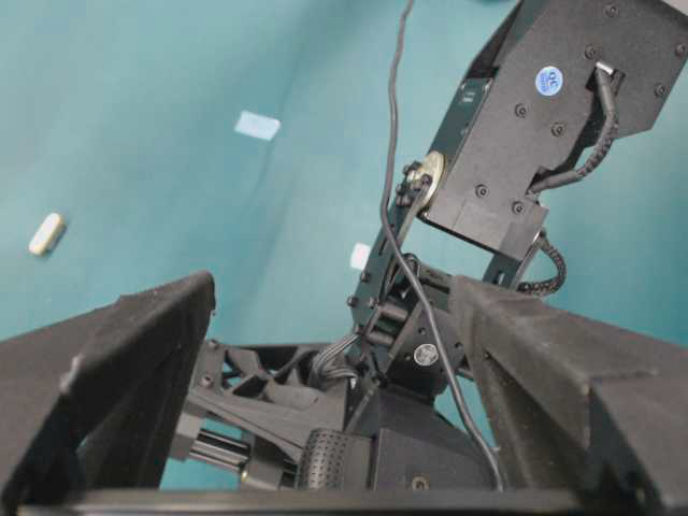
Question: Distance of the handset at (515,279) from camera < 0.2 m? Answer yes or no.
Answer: No handset in this image.

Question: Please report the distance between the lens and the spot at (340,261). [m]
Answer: 0.452 m.

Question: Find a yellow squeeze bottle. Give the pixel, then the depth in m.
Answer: No yellow squeeze bottle in view.

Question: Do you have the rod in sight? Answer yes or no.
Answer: Yes.

